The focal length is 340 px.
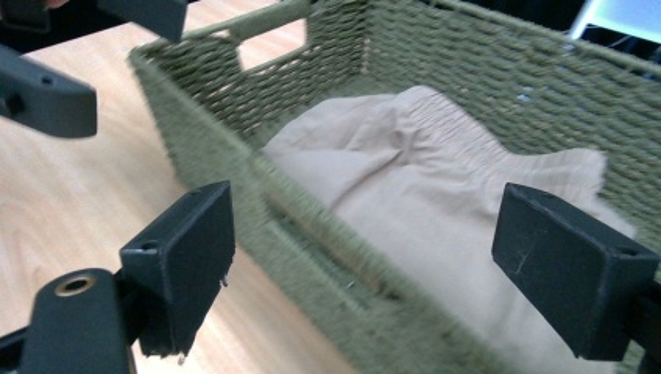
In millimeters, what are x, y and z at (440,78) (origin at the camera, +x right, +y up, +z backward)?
(115, 113, -354)

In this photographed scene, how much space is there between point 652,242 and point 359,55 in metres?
0.332

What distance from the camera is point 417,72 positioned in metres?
0.371

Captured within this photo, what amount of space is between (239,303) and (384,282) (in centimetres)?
14.6

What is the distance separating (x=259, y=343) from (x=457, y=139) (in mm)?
224

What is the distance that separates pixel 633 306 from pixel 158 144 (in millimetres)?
378

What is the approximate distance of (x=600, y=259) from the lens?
62 millimetres

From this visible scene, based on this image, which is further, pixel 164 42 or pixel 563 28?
pixel 563 28

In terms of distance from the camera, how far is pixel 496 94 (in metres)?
0.317

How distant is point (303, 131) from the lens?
313mm

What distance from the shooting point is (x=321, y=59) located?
0.370 metres

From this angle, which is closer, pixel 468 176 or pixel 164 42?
pixel 164 42

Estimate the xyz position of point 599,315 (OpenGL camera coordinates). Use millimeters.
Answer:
(51, -24, -63)

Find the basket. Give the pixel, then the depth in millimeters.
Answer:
(234, 148), 177 millimeters

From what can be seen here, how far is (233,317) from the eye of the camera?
0.234 metres

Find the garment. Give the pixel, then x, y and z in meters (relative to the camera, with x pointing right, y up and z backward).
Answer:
[421, 179], at (0.074, 0.005, -0.273)

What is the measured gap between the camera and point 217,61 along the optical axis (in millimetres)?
282

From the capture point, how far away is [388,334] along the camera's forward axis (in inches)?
5.89

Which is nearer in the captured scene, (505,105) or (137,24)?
(137,24)
